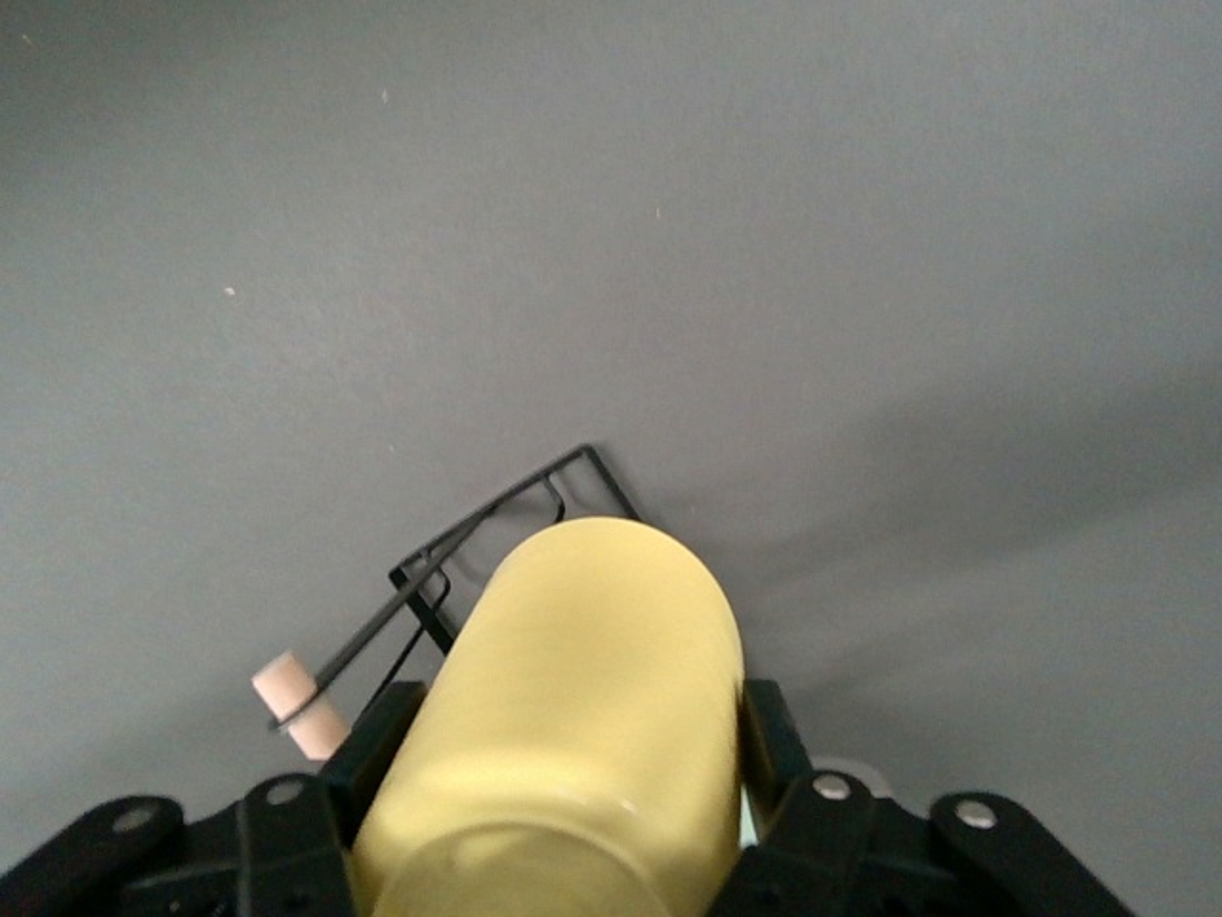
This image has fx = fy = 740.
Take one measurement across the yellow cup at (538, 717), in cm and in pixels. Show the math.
True size ≈ 5.6 cm
Edge pixels: (417, 717), (736, 717)
Size in the image = 736 − 417 = 319 px
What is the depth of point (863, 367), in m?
0.336
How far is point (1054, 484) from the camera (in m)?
0.336
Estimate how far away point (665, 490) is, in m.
0.367
